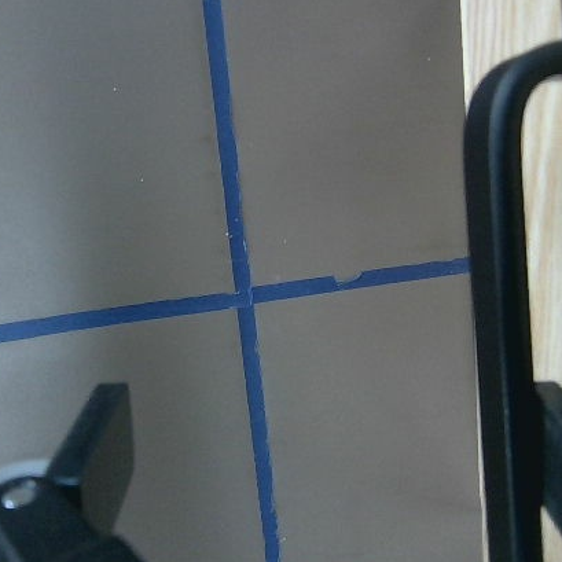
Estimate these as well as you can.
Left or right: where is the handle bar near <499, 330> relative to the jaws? right
